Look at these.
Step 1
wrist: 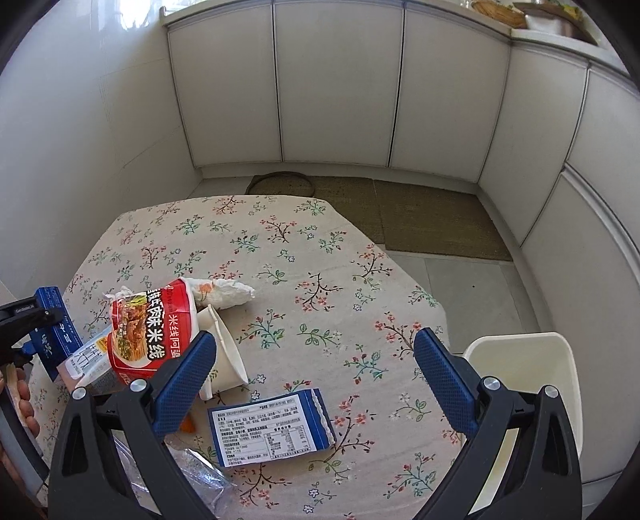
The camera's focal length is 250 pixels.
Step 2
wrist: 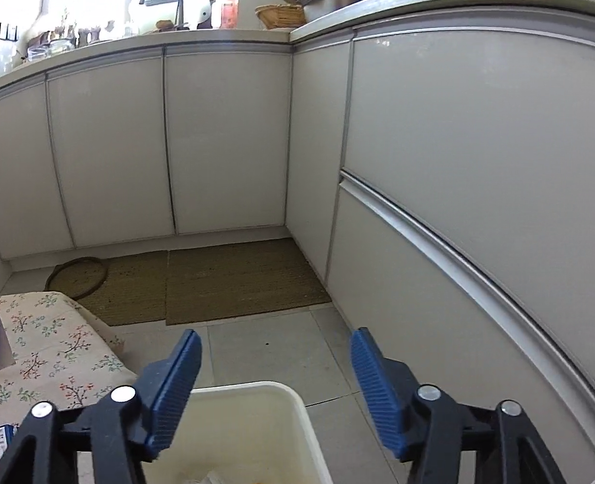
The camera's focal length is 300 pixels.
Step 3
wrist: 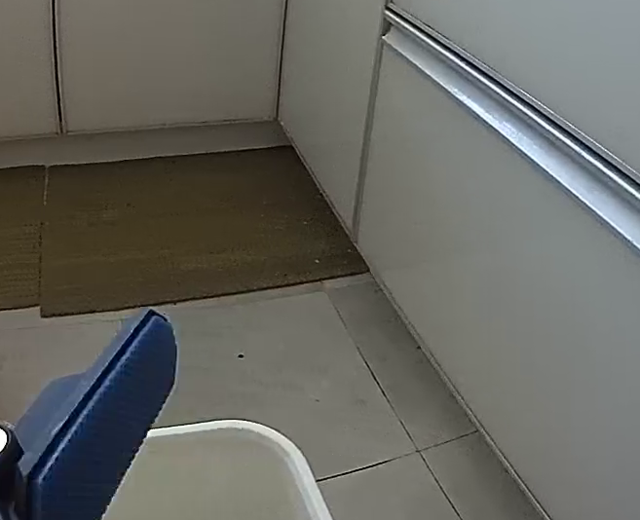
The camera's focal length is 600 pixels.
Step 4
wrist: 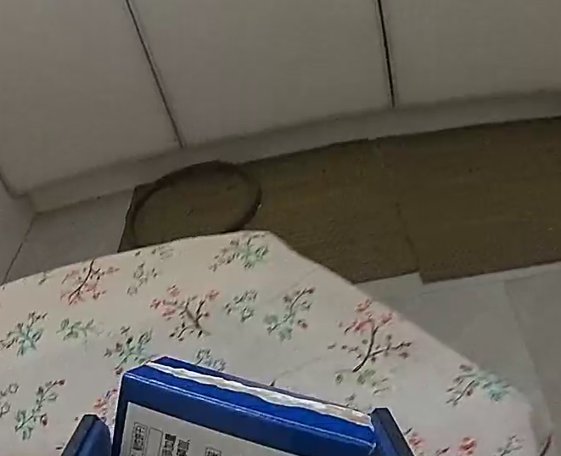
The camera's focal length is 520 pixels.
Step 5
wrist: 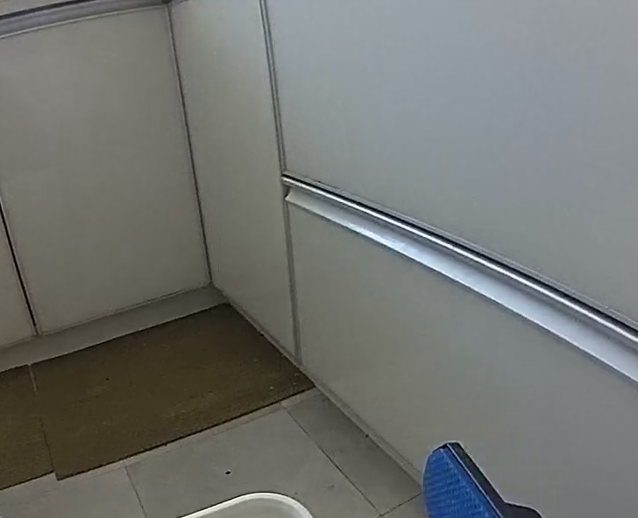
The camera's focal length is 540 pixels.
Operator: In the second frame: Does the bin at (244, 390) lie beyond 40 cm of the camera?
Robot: no
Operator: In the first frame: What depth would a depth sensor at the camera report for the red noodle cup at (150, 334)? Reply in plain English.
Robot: The z-distance from the camera to the red noodle cup at (150, 334) is 16.0 cm.
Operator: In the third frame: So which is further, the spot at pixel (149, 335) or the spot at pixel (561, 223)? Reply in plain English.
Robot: Out of the spot at pixel (149, 335) and the spot at pixel (561, 223), the one further from the camera is the spot at pixel (561, 223).
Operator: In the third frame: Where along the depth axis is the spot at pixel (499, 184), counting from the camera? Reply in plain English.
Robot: Seen from the camera, the spot at pixel (499, 184) lies at a depth of 48.5 cm.
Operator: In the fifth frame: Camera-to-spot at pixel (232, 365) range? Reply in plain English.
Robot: The range from the camera to the spot at pixel (232, 365) is 104.7 cm.
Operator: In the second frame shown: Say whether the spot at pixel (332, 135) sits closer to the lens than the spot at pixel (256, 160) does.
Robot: yes
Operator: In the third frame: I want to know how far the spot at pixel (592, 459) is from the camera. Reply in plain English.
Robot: The camera sees the spot at pixel (592, 459) at a depth of 42.4 cm.
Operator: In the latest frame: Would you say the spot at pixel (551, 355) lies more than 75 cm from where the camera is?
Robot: no
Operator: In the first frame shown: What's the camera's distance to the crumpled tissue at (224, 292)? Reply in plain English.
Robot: From the lens, the crumpled tissue at (224, 292) is about 24.8 cm away.
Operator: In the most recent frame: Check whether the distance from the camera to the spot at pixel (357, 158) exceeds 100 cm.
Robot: no
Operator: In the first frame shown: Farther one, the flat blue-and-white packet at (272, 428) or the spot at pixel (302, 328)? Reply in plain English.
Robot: Given the flat blue-and-white packet at (272, 428) and the spot at pixel (302, 328), the farther one from the lens is the spot at pixel (302, 328).
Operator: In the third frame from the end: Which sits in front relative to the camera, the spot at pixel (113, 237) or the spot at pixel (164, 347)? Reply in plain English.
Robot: Between the spot at pixel (113, 237) and the spot at pixel (164, 347), the lens is nearest to the spot at pixel (164, 347).
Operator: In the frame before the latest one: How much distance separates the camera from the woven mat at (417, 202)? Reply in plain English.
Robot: The scene depth at the woven mat at (417, 202) is 85.5 cm.
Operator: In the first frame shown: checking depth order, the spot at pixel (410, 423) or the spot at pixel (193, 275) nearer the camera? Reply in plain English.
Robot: Comparing how far the spot at pixel (410, 423) and the spot at pixel (193, 275) are from the camera, the nearer is the spot at pixel (410, 423).
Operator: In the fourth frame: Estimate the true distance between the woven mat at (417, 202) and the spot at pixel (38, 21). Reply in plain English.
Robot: The segment joining the woven mat at (417, 202) and the spot at pixel (38, 21) has a length of 71.7 cm.
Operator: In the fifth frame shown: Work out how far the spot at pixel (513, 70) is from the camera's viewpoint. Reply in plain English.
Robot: From the lens, the spot at pixel (513, 70) is about 39.6 cm away.
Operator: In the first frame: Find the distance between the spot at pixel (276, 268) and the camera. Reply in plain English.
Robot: The picture puts the spot at pixel (276, 268) at a depth of 30.6 cm.
